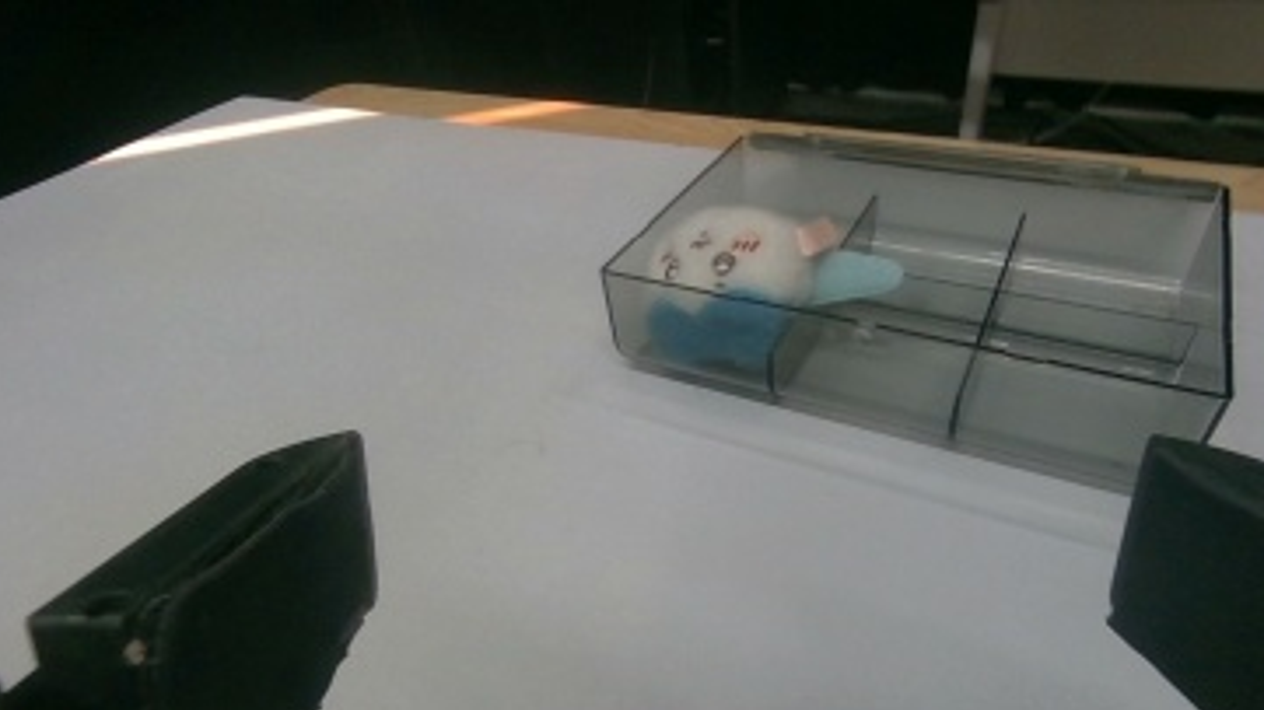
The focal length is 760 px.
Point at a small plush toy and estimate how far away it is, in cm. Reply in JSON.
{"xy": [761, 267], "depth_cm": 24.9}
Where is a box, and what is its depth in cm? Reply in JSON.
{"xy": [1104, 327], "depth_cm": 25.5}
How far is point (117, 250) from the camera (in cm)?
41.5
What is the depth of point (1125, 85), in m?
1.517
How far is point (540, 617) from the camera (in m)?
0.210
